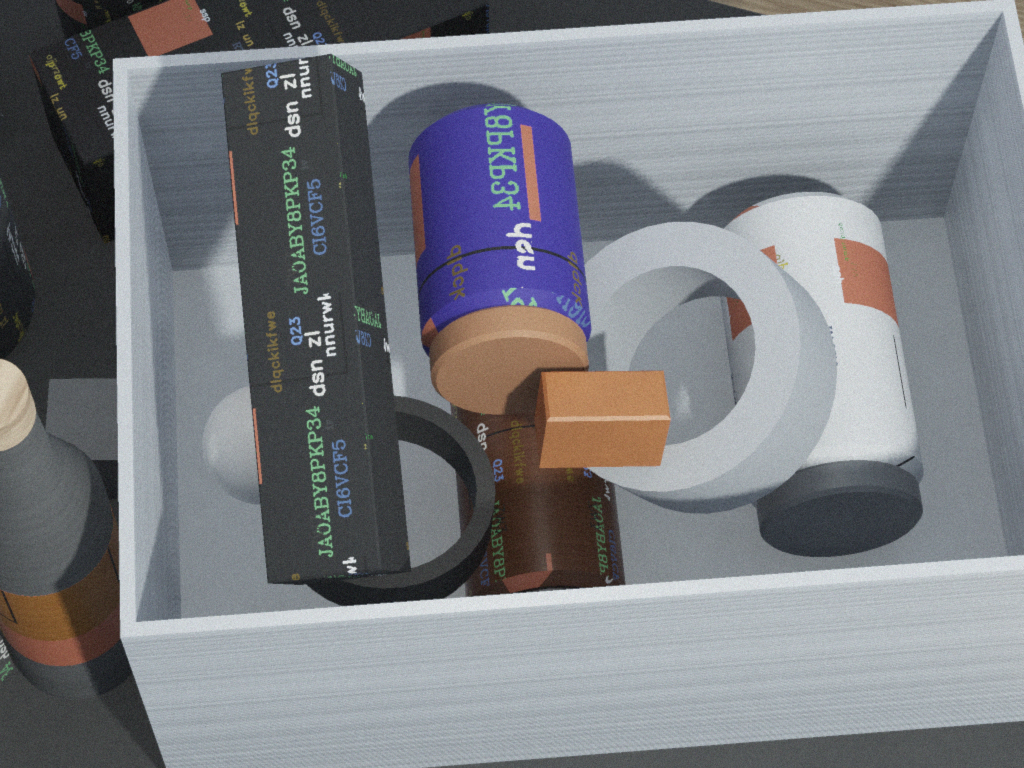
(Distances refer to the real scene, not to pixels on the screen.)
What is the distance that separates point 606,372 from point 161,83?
229mm

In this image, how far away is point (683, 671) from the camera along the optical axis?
1.033 m

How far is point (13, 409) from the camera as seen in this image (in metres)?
0.930

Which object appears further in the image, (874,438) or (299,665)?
(874,438)

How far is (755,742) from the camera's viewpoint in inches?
43.88

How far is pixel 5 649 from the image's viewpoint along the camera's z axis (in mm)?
1110

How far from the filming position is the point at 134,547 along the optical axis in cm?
97.2

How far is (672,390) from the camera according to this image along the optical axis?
119.1 centimetres

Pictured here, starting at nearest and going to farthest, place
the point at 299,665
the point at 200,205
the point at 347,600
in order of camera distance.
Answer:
the point at 299,665, the point at 347,600, the point at 200,205

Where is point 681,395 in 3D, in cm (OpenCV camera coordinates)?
(7.8, 0.5, 119.0)

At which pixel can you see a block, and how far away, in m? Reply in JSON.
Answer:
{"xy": [601, 419], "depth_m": 1.014}

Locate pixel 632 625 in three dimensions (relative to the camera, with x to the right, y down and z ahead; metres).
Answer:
(0.046, 0.092, 0.985)

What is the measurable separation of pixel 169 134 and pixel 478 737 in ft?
0.958

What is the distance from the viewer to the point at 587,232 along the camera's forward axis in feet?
4.002

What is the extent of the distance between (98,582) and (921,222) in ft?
1.446

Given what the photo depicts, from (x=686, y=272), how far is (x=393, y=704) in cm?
21.5

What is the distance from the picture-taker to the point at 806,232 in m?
1.141

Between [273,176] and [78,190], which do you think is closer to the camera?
[273,176]

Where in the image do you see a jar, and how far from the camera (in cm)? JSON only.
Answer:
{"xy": [872, 395], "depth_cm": 110.7}
